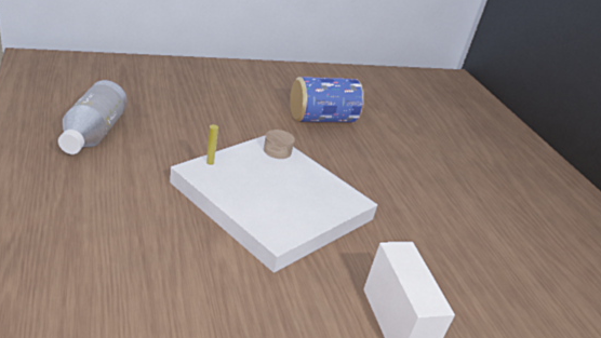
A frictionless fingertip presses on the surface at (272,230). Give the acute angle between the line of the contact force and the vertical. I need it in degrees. 0
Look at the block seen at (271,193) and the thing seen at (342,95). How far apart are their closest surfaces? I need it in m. 0.086
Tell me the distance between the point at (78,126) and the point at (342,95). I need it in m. 0.422
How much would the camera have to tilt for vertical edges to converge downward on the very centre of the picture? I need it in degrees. 58
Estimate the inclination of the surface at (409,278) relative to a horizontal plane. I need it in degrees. 0
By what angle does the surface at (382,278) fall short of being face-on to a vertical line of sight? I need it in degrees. 90
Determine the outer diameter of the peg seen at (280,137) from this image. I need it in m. 0.043
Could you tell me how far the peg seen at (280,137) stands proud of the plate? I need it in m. 0.024
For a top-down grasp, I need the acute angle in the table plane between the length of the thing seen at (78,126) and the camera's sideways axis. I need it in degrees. 84
